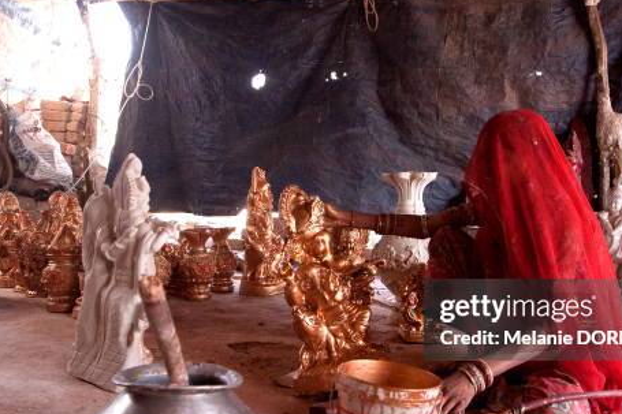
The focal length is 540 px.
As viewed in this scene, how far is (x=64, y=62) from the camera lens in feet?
26.0

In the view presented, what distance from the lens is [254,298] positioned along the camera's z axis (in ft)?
18.3

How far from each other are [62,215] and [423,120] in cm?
359

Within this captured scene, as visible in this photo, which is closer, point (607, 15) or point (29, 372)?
point (29, 372)

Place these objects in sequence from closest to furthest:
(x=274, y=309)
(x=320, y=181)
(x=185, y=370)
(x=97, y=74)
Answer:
(x=185, y=370), (x=274, y=309), (x=320, y=181), (x=97, y=74)

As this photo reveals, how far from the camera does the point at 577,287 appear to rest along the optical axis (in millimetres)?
2367

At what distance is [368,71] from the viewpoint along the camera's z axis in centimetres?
600

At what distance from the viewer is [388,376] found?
86.4 inches

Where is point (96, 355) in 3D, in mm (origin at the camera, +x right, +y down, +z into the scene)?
(-1150, 804, 2965)

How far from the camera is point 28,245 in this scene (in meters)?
5.08

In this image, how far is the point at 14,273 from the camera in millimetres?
5312

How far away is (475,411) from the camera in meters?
2.57

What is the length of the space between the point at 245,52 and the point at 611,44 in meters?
3.92

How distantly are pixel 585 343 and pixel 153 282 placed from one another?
6.28ft

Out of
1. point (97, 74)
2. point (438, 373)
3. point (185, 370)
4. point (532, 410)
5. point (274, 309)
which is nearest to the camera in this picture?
point (185, 370)

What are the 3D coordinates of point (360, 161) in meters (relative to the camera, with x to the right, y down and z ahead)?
(0.55, -0.50, 5.95)

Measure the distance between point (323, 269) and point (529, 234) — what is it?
112 centimetres

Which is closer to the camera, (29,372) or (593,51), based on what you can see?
(29,372)

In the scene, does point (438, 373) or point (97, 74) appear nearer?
point (438, 373)

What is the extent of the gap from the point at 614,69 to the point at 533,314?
3832mm

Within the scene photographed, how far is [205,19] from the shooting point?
6.59m

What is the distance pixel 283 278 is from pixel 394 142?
3.29m

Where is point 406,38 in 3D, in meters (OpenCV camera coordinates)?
(1.03, -1.80, 5.81)
